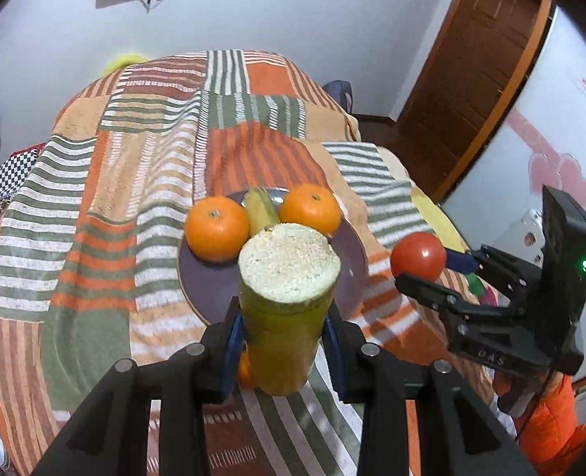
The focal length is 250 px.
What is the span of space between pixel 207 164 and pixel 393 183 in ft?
0.975

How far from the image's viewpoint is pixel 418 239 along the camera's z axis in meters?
0.173

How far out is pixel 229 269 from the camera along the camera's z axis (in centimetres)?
23.3

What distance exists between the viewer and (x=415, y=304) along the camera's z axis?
0.260m

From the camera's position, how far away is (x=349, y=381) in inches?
2.63

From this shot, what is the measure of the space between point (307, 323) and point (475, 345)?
0.107m

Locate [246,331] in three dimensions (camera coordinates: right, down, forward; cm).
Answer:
(-2.0, 4.0, 9.8)

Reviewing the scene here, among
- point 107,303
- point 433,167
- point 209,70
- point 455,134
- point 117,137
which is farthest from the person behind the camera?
point 433,167

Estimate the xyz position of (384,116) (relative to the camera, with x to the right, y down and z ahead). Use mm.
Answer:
(861, -1133, 1982)

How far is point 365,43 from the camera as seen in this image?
4.047 feet

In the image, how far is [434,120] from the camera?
1616mm

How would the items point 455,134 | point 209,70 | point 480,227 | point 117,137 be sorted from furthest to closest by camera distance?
point 455,134 → point 480,227 → point 209,70 → point 117,137

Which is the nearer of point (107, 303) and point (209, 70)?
point (107, 303)

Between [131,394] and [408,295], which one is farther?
[408,295]

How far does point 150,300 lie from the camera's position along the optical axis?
194mm

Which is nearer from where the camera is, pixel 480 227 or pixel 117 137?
pixel 117 137

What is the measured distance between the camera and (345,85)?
1.255 metres

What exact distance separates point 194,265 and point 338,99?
1.437 m

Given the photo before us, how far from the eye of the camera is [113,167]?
0.868 ft

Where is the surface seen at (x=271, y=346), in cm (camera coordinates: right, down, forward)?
(-0.9, 4.4, 9.3)

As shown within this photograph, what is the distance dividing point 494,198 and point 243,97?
48.55 inches

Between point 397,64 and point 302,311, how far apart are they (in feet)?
7.074

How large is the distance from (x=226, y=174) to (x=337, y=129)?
0.320 meters
